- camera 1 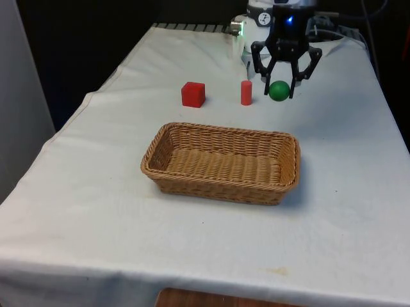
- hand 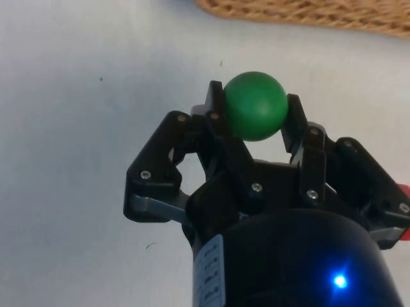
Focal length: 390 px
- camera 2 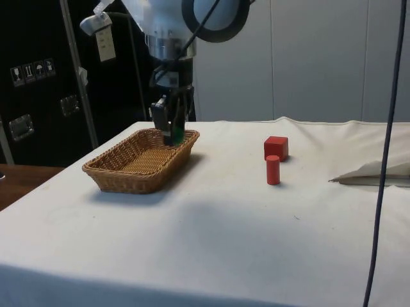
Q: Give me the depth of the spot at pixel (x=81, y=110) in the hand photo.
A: 15.2 inches.
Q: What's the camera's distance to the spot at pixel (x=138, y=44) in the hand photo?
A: 14.0 inches.
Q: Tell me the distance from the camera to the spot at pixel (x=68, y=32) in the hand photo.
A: 13.6 inches.
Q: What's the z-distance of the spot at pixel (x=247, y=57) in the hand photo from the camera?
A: 14.5 inches.
